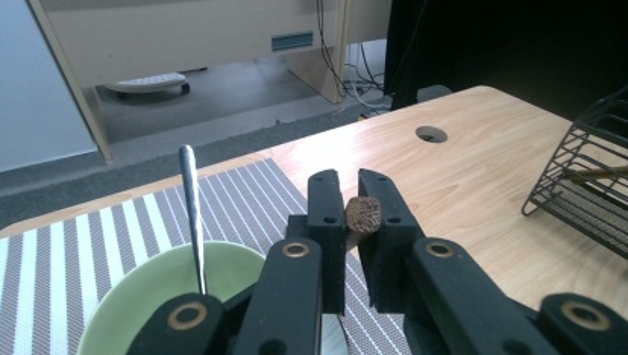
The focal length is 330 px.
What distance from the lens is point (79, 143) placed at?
50.93 inches

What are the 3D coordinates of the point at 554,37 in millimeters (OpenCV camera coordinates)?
(869, -508, 1185)

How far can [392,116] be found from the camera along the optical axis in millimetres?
552

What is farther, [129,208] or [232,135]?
[232,135]

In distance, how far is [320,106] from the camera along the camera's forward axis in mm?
1847

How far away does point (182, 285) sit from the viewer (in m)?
0.237

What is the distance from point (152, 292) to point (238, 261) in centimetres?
6.1

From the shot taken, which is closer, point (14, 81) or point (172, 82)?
point (14, 81)

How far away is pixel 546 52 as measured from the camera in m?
1.223

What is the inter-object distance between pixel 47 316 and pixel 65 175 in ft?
4.248

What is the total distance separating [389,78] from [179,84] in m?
1.141

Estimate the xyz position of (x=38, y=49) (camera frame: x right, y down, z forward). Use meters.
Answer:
(-0.901, -0.420, 1.069)

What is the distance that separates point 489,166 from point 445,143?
70 millimetres

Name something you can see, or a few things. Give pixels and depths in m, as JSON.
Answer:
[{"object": "metal utensil handle", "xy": [191, 202], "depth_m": 0.239}, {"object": "brown wooden chopstick", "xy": [363, 214], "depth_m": 0.085}, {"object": "grey striped placemat", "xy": [241, 194], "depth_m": 0.388}, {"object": "green bowl", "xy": [134, 299], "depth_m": 0.214}]

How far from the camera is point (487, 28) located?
1.402 metres

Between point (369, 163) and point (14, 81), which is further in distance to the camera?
point (14, 81)

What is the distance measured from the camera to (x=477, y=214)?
0.378m

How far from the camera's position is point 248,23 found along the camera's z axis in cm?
138.5
